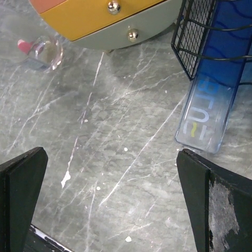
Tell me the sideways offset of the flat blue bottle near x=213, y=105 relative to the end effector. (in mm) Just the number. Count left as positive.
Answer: -133
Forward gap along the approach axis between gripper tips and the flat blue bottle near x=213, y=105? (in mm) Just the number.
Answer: 140
